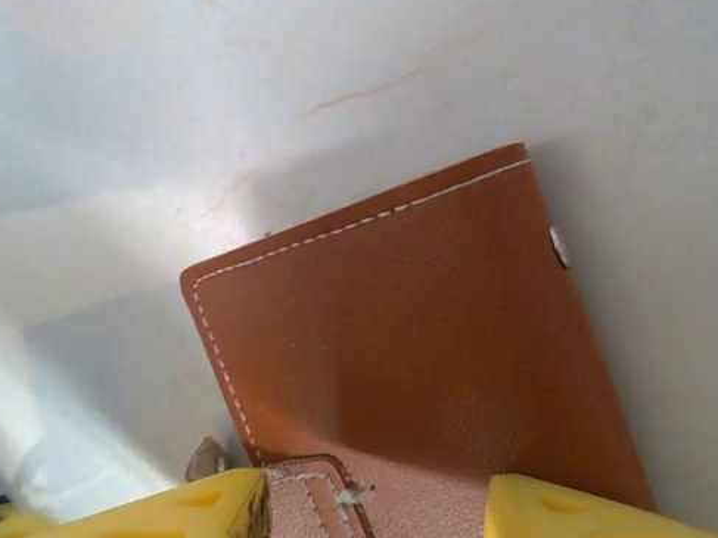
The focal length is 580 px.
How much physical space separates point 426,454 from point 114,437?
0.537 ft

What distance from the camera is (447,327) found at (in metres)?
0.090

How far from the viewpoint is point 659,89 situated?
7.4cm

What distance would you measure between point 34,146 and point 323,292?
146 millimetres

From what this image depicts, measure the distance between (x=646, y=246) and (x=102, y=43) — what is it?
0.140m

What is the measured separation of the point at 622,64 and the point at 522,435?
55 millimetres

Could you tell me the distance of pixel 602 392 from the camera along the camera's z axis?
0.275ft

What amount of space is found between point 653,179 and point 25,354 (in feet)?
0.862

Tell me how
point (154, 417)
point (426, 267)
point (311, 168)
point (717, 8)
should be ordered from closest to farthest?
1. point (717, 8)
2. point (426, 267)
3. point (311, 168)
4. point (154, 417)

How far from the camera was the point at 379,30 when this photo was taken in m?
0.099

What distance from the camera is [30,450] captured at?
293mm

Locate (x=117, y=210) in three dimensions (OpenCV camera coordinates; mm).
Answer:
(-70, -17, 171)

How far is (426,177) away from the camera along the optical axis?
0.289ft

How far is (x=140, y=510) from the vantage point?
75 millimetres

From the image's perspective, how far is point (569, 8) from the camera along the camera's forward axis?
3.11 inches

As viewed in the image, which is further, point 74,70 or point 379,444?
point 74,70

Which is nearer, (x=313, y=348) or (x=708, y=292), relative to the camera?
(x=708, y=292)

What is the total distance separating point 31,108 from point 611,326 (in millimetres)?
185

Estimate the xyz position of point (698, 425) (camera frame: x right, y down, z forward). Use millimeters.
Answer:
(49, 23, 82)

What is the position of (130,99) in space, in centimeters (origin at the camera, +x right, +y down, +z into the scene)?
(-5.8, -4.3, 15.1)

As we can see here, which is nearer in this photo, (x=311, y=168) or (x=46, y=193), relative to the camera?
(x=311, y=168)

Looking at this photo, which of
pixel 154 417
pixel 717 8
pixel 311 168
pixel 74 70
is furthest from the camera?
pixel 154 417

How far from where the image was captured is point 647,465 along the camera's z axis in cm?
8.8
